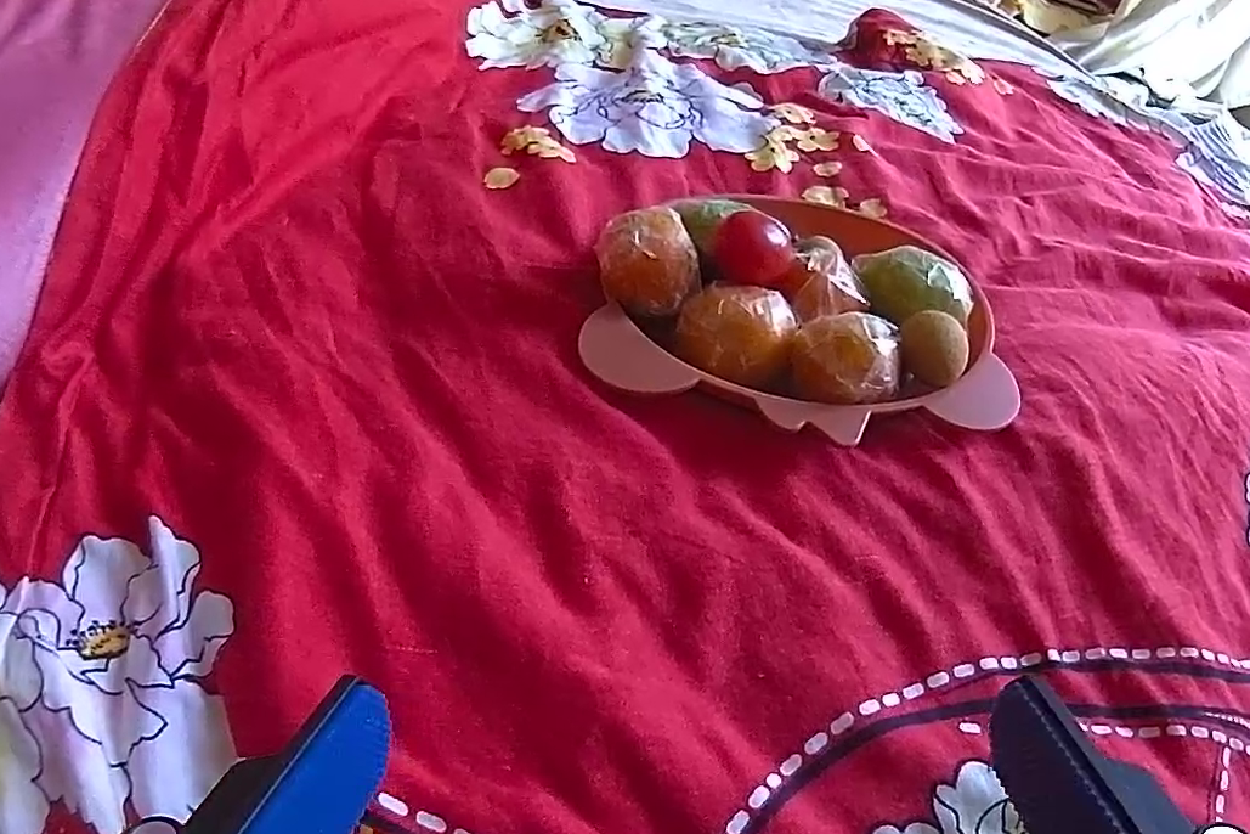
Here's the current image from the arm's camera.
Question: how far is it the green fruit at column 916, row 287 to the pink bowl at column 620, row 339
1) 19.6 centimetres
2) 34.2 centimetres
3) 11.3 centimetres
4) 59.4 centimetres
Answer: 3)

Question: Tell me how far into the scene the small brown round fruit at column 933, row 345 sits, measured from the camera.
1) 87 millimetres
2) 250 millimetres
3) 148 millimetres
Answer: 2)

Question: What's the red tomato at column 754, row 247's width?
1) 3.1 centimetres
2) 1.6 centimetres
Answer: 1)

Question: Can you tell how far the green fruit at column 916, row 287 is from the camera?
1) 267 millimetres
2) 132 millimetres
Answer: 1)

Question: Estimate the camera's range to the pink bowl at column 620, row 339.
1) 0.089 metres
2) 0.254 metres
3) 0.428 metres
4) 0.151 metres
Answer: 2)

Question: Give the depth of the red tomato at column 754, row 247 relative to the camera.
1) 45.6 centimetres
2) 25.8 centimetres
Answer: 2)

